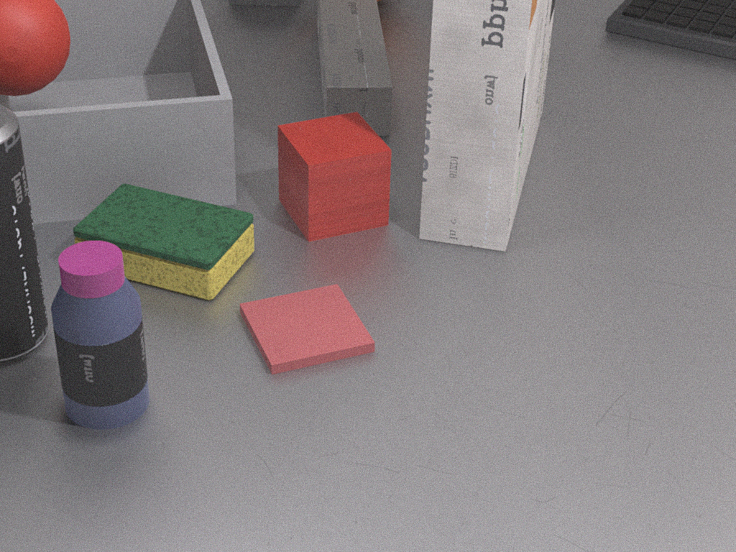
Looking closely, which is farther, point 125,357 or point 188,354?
point 188,354

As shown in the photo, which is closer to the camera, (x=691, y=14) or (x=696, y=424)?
(x=696, y=424)

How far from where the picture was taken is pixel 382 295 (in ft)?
2.421

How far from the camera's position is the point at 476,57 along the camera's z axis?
28.04 inches

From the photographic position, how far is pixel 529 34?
0.704 metres

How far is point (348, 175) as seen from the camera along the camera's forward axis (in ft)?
2.519

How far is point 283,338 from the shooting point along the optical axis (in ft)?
2.268

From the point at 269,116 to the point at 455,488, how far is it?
395mm

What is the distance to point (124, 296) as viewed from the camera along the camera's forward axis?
0.609m

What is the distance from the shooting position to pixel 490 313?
0.726 meters

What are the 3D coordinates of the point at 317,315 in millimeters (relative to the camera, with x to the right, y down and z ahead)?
(-28, 22, 710)

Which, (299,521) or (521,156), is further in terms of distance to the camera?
(521,156)

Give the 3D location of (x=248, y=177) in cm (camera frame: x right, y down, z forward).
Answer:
(-8.0, -6.6, 84.6)

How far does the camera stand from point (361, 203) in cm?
78.4

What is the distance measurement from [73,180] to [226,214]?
10.3 centimetres

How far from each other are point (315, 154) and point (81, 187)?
0.486 feet

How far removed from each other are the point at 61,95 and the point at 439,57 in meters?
0.340

